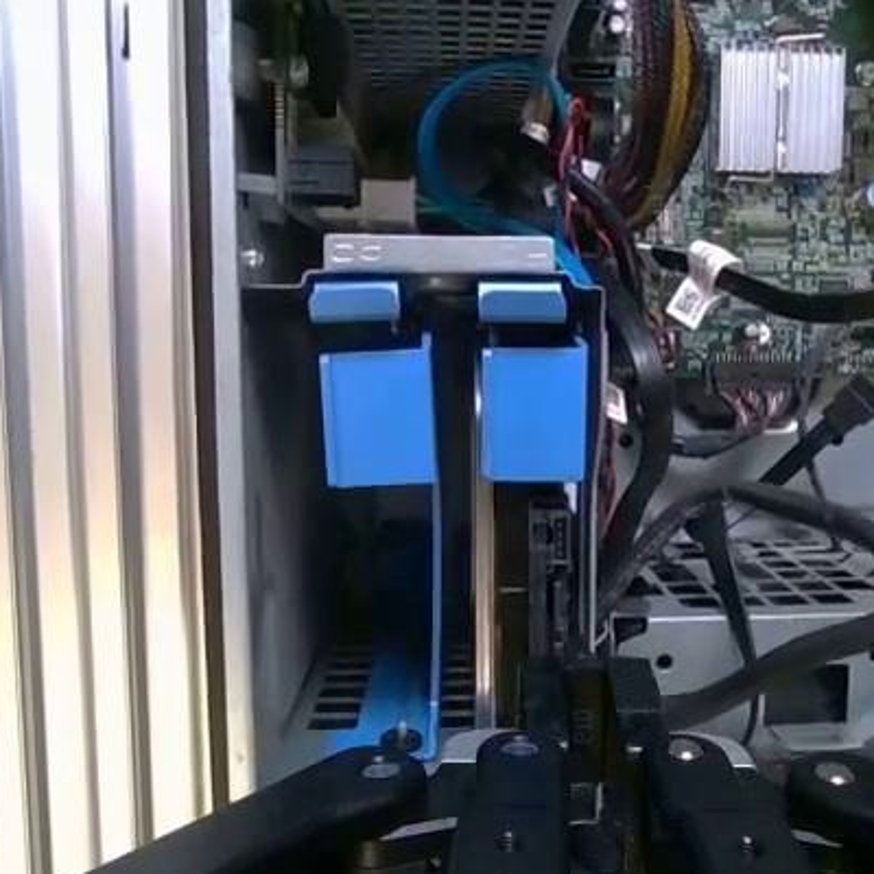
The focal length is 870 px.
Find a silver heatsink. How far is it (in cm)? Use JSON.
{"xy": [781, 110], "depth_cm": 29.4}
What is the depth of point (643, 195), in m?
0.240
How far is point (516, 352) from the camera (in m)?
0.166
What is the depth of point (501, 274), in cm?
16.6
